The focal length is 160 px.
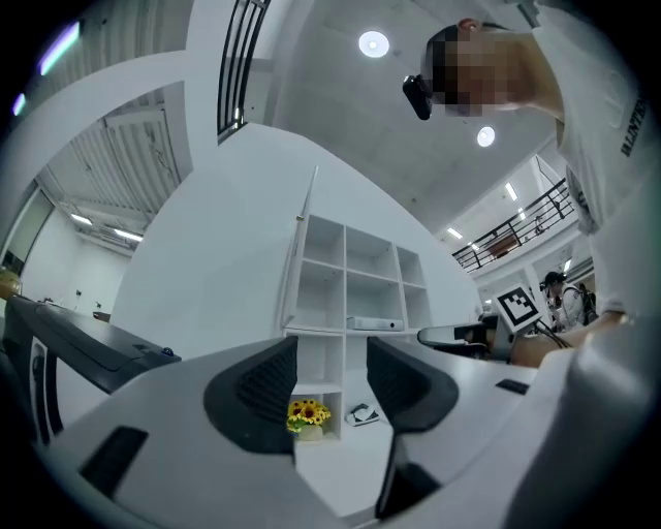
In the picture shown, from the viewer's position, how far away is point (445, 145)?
3337mm

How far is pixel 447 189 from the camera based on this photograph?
452.6cm

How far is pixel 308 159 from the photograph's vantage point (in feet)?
5.306

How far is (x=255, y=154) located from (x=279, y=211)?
33.12 inches

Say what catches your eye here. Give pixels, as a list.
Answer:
- sunflowers [306,414]

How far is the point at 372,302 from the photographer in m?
1.096

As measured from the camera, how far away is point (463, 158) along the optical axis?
11.246 ft

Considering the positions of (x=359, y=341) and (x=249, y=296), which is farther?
(x=359, y=341)

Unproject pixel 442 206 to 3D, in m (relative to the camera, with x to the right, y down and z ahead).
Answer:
(4.286, -2.252, 5.171)

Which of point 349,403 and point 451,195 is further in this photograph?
point 451,195

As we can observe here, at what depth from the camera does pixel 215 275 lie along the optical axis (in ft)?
2.502

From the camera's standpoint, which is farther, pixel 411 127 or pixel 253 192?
pixel 411 127

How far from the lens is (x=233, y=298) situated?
75.8cm

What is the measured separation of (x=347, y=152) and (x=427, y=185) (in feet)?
9.745

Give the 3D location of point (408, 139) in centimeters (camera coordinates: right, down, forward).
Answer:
(219.8, -359.3, 357.3)

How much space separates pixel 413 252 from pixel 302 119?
474.2cm

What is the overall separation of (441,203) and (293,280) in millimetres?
6780

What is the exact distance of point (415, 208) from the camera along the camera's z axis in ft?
18.435
